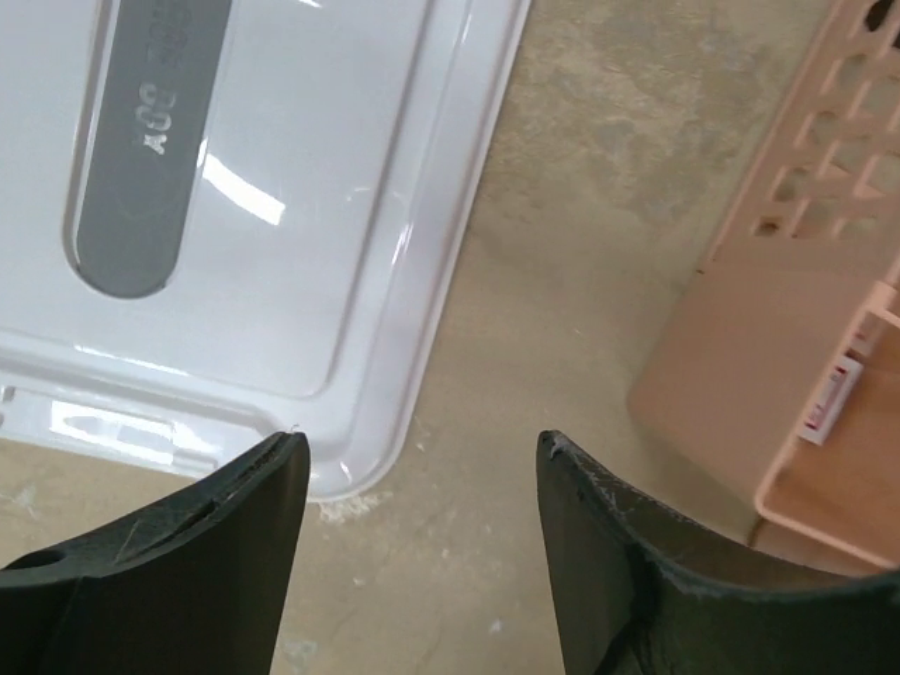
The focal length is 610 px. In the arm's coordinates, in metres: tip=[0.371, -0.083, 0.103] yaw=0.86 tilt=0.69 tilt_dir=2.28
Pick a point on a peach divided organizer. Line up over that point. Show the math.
Peach divided organizer: pixel (875, 277)
Spot straight below the gripper: (403, 380)
Error right in the picture ~ 0.119 m
Error up in the picture ~ 0.041 m
Picture right, in the arm's axes = (cos(yaw), sin(yaw)) = (cos(0.86), sin(0.86)) = (0.652, 0.758)
Picture up, in the arm's axes = (-sin(yaw), cos(yaw)) = (-0.758, 0.652)
Move = error right * picture right + error up * picture up = 0.119 * (0.652, 0.758) + 0.041 * (-0.758, 0.652) = (0.047, 0.117) m
Target = tip + move = (0.371, -0.083) + (0.047, 0.117) = (0.418, 0.034) m
Length of the move = sqrt(0.047**2 + 0.117**2) = 0.126 m
Lined up before moving (within 0.02 m)? 0.126 >= 0.02, so no
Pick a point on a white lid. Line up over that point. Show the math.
White lid: pixel (270, 341)
Spot straight below the gripper: (403, 380)
Error right in the picture ~ -0.046 m
Error up in the picture ~ 0.016 m
Picture right, in the arm's axes = (cos(yaw), sin(yaw)) = (cos(0.86), sin(0.86)) = (0.652, 0.758)
Picture up, in the arm's axes = (-sin(yaw), cos(yaw)) = (-0.758, 0.652)
Move = error right * picture right + error up * picture up = -0.046 * (0.652, 0.758) + 0.016 * (-0.758, 0.652) = (-0.042, -0.024) m
Target = tip + move = (0.371, -0.083) + (-0.042, -0.024) = (0.329, -0.107) m
Length of the move = sqrt((-0.042)**2 + (-0.024)**2) = 0.048 m
Lined up before moving (within 0.02 m)? 0.048 >= 0.02, so no
